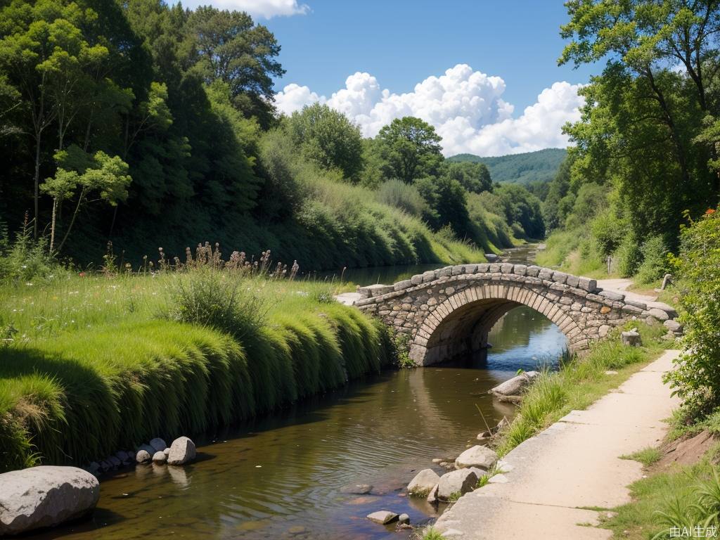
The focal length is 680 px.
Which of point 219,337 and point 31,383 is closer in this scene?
point 31,383

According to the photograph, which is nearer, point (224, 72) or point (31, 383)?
point (31, 383)

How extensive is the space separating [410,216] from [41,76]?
3191cm

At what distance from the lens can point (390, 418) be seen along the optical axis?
35.0 feet

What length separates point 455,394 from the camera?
12641mm

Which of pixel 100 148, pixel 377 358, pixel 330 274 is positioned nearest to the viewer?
pixel 377 358

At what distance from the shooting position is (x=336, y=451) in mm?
8758

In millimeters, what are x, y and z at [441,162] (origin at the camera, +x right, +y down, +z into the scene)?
(8381, -10971, 69375)

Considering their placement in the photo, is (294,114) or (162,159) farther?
(294,114)

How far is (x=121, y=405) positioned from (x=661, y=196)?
20.9m

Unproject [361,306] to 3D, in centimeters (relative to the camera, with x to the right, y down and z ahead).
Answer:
(2, 85, 1562)

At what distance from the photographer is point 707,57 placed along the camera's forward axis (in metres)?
22.1

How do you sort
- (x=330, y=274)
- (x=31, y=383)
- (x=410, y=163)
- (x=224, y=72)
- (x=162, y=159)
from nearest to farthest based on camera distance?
(x=31, y=383) → (x=162, y=159) → (x=330, y=274) → (x=224, y=72) → (x=410, y=163)

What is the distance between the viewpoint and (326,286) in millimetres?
15188

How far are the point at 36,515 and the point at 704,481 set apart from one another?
514cm

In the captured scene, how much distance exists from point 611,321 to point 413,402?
14.8 ft

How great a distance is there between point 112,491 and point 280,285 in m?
8.53

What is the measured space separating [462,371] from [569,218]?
37625mm

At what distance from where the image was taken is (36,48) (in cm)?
1945

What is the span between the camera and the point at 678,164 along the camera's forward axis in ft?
75.9

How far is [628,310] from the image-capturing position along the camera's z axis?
43.5 feet

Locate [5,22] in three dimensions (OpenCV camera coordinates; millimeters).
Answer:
(-10410, -7267, 19938)

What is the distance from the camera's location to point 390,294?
51.0ft
